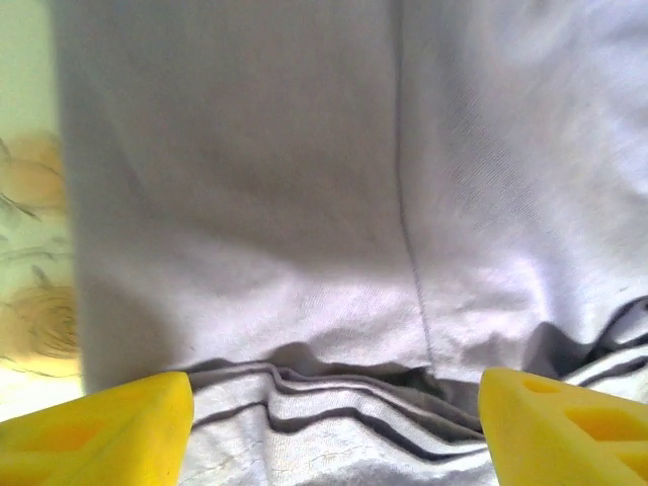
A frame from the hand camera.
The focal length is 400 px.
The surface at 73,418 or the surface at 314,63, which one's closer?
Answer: surface at 73,418
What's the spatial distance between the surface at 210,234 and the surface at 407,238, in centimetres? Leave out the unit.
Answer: 5.6
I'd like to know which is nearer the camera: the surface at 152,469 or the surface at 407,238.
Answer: surface at 152,469
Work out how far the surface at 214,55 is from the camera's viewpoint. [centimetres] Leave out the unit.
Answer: 9.0
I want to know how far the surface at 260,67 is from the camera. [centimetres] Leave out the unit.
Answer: 9.4
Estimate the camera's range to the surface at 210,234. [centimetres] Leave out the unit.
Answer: 10.0
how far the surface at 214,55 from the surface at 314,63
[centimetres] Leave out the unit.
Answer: 2.4
